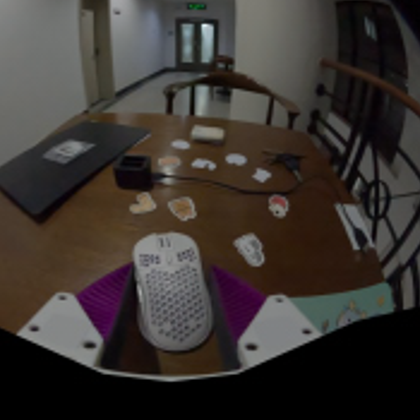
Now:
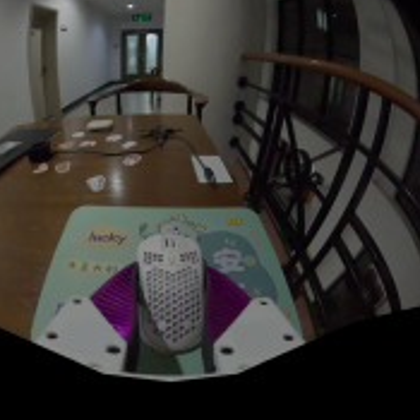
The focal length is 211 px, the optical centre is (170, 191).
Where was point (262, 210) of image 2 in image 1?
hidden
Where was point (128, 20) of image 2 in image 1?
[182, 8]
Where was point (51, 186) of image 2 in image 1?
hidden
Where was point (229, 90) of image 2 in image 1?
[307, 96]
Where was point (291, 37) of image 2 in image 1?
[345, 41]
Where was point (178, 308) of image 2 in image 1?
moved
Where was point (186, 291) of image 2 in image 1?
moved
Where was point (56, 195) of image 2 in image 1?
hidden
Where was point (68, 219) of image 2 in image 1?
hidden
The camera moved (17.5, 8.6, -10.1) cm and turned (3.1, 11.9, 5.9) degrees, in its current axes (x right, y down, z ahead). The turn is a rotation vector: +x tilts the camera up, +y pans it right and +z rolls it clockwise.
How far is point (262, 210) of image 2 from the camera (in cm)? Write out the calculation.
In image 1: hidden, so can't triangulate
Depth by eye ≈ 126.0 cm
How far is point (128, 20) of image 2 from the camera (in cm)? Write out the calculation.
In image 1: (182, 8)
Lens distortion: too large to triangulate
Depth by eye ≈ 482.0 cm
